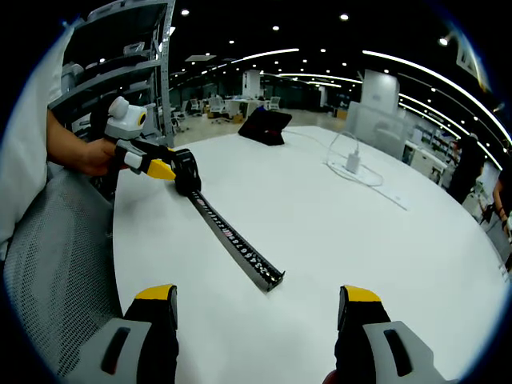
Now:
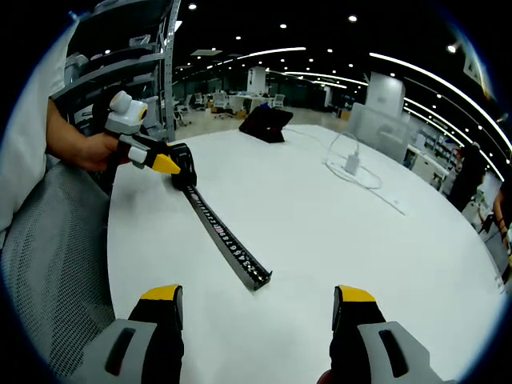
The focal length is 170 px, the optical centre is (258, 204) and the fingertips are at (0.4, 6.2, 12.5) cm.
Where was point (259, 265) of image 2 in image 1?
[271, 266]
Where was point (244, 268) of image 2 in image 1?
[256, 270]
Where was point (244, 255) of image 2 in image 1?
[255, 257]
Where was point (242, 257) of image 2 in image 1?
[253, 259]
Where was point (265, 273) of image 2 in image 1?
[277, 273]
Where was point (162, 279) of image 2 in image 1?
[162, 280]
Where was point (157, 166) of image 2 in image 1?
[152, 171]
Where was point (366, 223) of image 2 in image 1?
[369, 220]
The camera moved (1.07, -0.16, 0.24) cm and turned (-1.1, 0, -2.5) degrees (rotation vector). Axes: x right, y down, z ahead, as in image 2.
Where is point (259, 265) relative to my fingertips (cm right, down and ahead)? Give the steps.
In image 1: (271, 266)
Lens distortion: small
With the camera's turn undone = (271, 266) rotated by (1.1, 0, 2.5) degrees = (268, 263)
Shift in x = 268 - 259 = 9 px, too small to triangulate
Depth by eye ~ 19.5 cm
Right of the camera ~ 0.2 cm
Down from the camera ~ 7.4 cm
Offset = (right, down, depth) - fingertips = (0.2, 7.4, 19.5) - (0.4, 6.2, 12.5) = (-0.2, 1.2, 7.0) cm
If I closed now, would that point be between the fingertips? no
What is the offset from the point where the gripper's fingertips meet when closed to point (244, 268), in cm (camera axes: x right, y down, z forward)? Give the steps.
In image 1: (256, 270)
Lens distortion: small
With the camera's turn undone = (256, 270) rotated by (1.1, 0, 2.5) degrees = (253, 266)
Shift in x = 253 - 244 = 9 px, too small to triangulate
Depth by eye ~ 18.9 cm
Right of the camera ~ -1.6 cm
Down from the camera ~ 7.6 cm
Offset = (right, down, depth) - fingertips = (-1.6, 7.6, 18.9) - (0.4, 6.2, 12.5) = (-2.0, 1.4, 6.4) cm
If I closed now, would that point be between the fingertips? no
